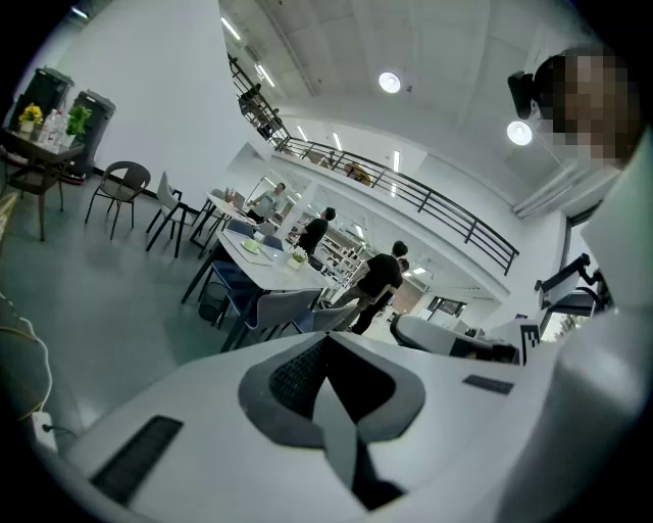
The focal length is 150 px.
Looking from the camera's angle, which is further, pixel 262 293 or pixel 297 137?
pixel 297 137

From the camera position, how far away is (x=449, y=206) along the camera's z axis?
296.6cm

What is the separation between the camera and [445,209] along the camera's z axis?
9.830 ft

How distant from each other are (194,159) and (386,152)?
15.334ft

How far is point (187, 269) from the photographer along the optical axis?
1.402 meters

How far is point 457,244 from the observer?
8.821 ft

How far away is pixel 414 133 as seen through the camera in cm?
284.6

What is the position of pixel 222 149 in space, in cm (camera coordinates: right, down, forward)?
(-202.6, -218.6, 235.4)

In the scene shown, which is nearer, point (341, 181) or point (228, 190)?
point (228, 190)

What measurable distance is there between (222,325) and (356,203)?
360.1cm

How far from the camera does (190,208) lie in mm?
2580

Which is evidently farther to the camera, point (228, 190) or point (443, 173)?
point (443, 173)

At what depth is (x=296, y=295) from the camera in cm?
89.2

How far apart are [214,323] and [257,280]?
867mm

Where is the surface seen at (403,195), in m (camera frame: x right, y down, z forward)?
(1.883, -1.529, 3.310)

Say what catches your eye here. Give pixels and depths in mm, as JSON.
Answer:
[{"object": "balcony railing", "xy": [449, 221], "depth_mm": 2947}]

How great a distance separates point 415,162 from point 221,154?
472.0cm

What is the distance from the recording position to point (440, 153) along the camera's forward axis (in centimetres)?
290.1
